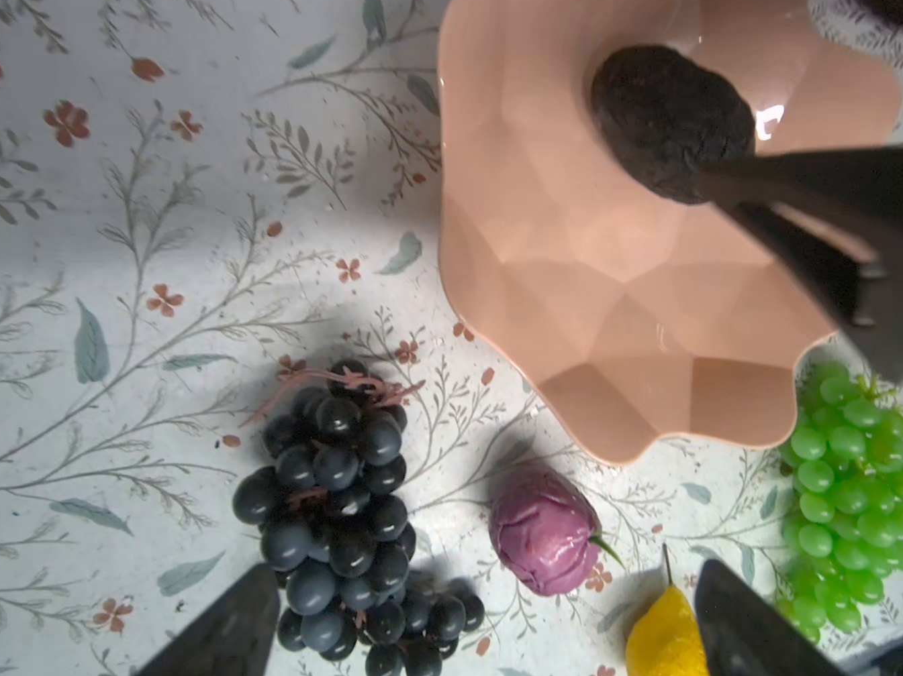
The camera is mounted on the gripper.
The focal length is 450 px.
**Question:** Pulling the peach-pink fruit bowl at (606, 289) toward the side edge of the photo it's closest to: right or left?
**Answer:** right

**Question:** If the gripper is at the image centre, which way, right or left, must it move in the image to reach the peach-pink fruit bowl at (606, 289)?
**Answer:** right

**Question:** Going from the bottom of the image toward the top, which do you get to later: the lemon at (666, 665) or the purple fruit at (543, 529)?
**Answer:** the purple fruit

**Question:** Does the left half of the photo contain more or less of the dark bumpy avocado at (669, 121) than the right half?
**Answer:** less

